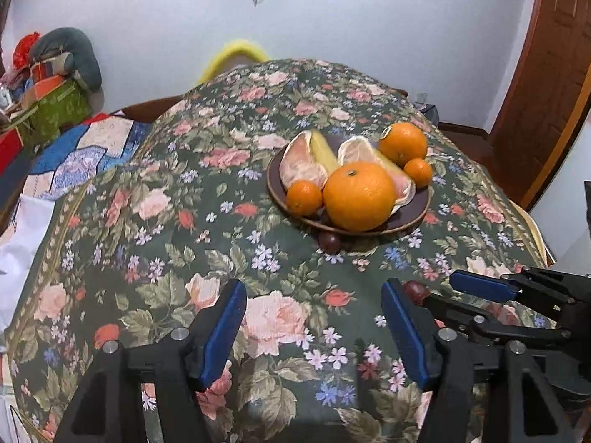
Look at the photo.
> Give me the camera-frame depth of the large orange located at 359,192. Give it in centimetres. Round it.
21 cm
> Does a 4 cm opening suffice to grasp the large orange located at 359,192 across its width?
no
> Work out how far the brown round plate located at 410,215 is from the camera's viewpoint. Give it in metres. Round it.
0.26 m
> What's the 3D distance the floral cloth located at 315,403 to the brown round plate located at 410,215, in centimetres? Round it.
20 cm
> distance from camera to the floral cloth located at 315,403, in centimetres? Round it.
13 cm
